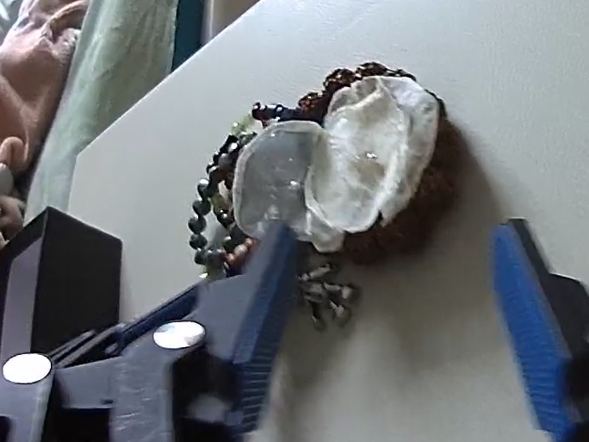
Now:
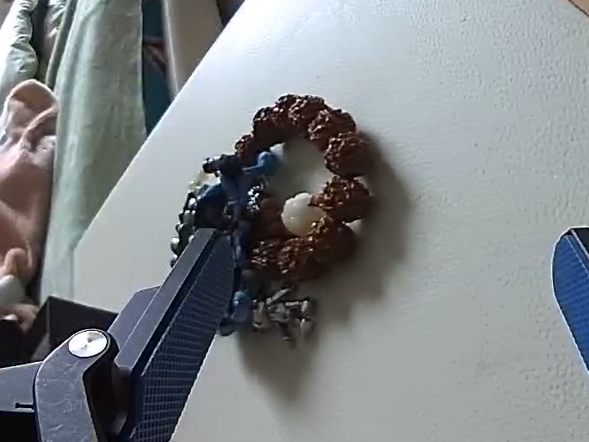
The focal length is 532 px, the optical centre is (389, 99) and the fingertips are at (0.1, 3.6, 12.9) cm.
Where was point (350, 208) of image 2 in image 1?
[428, 200]
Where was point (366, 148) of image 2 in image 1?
[452, 138]
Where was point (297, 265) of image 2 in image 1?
[356, 247]
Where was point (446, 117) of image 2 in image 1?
[542, 124]
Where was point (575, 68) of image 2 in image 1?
out of view
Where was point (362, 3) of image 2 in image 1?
out of view
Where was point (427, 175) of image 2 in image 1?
[514, 179]
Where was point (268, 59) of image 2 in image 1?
[346, 15]
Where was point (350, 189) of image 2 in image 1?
[433, 179]
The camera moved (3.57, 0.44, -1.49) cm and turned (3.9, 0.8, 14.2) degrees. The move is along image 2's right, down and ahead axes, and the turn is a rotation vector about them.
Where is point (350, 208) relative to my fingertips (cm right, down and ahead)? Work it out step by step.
In image 1: (428, 200)
Lens distortion: small
With the camera's turn undone = (428, 200) rotated by (-3.9, -0.8, -14.2) degrees = (450, 226)
Disparity in x = 450 - 350 = 100 px
Pixels from centre = 450 - 389 = 61 px
Depth = (focal length · move right - pixels from centre · move ahead) / disparity = (532 · 3.57 - 61 · (-1.49)) / 100 = (1899.24 - (-90.89)) / 100 = 1990.13 / 100 = 19.9 cm
Right of the camera = (x - centre x) · depth / focal length = (350 - 389) · 19.9 / 532 = -1.5 cm
Down from the camera = (y - centre y) · depth / focal length = (208 - 99) · 19.9 / 532 = 4.1 cm
Offset = (right, down, depth) - fingertips = (-1.5, 4.1, 19.9) - (0.1, 3.6, 12.9) = (-1.6, 0.5, 7.0) cm
Between the fingers? no
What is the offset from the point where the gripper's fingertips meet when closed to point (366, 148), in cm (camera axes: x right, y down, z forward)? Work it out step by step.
In image 1: (452, 138)
Lens distortion: small
With the camera's turn undone = (452, 138) rotated by (-3.9, -0.8, -14.2) degrees = (457, 158)
Disparity in x = 457 - 366 = 91 px
Pixels from centre = 457 - 389 = 68 px
Depth = (focal length · move right - pixels from centre · move ahead) / disparity = (532 · 3.57 - 68 · (-1.49)) / 91 = (1899.24 - (-101.32)) / 91 = 2000.56 / 91 = 22.0 cm
Right of the camera = (x - centre x) · depth / focal length = (366 - 389) · 22.0 / 532 = -1.0 cm
Down from the camera = (y - centre y) · depth / focal length = (148 - 99) · 22.0 / 532 = 2.0 cm
Offset = (right, down, depth) - fingertips = (-1.0, 2.0, 22.0) - (0.1, 3.6, 12.9) = (-1.1, -1.6, 9.1) cm
Between the fingers? no
